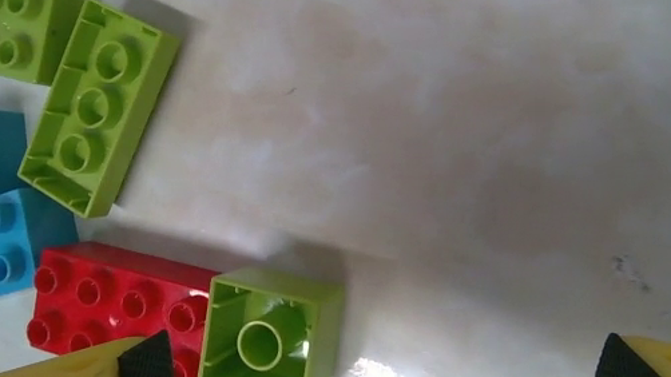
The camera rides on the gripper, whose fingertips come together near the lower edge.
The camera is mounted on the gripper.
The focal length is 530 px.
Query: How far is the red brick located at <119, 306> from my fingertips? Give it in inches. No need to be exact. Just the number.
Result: 4
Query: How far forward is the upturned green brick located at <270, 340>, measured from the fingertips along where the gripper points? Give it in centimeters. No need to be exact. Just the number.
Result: 4
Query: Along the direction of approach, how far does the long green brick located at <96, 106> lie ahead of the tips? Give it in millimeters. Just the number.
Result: 95
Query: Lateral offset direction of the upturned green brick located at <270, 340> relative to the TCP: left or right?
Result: left
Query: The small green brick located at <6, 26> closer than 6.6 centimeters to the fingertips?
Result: No.
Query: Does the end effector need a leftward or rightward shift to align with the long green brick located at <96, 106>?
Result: left
